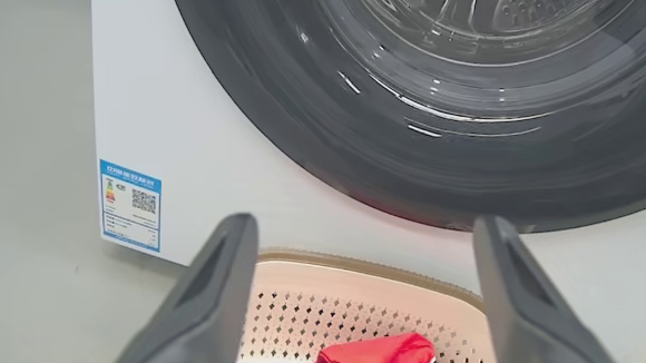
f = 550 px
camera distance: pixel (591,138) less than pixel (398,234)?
yes
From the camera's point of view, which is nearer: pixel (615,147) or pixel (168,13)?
pixel (615,147)
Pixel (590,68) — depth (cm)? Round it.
40
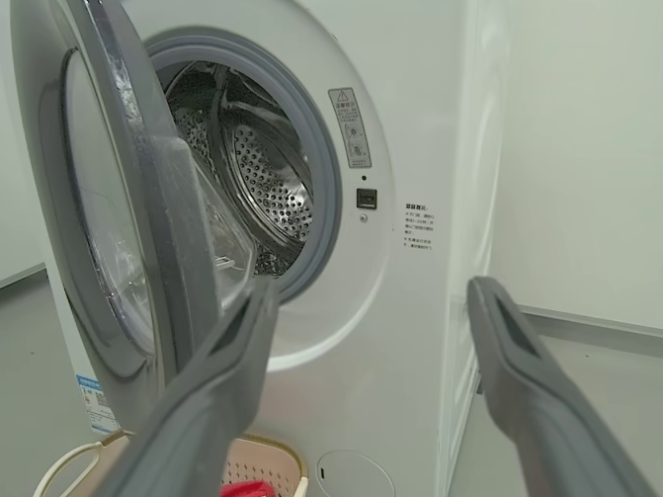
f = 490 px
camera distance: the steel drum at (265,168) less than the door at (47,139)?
no
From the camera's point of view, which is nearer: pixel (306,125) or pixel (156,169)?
pixel (156,169)
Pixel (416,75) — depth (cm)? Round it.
43
